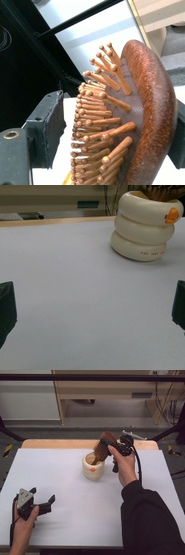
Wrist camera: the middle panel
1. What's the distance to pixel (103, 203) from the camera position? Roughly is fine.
157 centimeters
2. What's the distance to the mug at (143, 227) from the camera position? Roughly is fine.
27 centimeters
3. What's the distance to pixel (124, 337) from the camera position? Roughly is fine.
17 centimeters
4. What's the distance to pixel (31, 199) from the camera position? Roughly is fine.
127 centimeters
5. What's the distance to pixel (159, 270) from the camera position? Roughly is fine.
29 centimeters
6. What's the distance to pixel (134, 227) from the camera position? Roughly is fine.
27 centimeters
